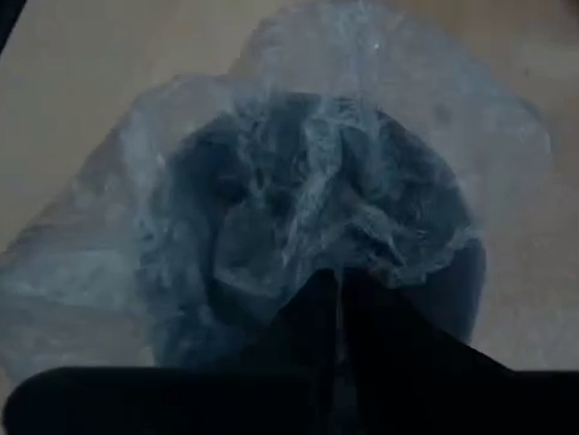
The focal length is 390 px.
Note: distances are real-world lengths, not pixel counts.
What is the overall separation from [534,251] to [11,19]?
1.017 ft

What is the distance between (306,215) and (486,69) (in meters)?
0.189

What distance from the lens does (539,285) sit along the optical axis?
207 mm

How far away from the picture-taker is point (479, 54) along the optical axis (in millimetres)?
238

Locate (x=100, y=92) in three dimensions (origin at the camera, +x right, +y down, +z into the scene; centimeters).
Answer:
(-9.9, -6.5, 20.7)

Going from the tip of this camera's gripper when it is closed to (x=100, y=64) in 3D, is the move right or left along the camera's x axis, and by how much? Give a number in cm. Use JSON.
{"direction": "left", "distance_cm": 11.5}

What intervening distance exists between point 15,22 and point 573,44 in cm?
33.3

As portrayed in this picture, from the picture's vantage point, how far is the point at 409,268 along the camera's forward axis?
115mm

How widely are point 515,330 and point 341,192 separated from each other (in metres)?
0.145

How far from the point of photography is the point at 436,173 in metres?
0.118

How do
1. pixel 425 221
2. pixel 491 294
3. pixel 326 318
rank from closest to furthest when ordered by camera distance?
pixel 326 318, pixel 425 221, pixel 491 294

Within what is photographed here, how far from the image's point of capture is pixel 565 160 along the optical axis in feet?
0.747

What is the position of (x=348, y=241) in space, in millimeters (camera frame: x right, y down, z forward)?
(18, 7, 118)

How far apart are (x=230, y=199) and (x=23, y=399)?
0.306ft

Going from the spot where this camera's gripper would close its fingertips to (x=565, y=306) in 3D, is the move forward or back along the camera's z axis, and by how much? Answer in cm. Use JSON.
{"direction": "forward", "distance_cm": 9.7}

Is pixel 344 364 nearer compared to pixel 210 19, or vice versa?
pixel 344 364

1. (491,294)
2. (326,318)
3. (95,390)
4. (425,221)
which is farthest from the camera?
(491,294)

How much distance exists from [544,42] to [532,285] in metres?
0.158

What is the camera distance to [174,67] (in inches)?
8.47

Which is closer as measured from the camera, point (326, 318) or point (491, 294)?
point (326, 318)

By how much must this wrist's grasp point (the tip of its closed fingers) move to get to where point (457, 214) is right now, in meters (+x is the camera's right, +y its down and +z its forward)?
(0.037, -0.020, 0.008)

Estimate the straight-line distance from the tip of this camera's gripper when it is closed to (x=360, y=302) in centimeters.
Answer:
2.6

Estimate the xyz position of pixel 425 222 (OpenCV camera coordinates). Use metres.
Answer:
(0.041, 0.002, 0.117)

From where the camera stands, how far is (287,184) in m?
0.119

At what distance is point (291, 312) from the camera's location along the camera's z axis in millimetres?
76

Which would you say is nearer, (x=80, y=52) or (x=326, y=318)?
(x=326, y=318)

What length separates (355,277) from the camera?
97mm
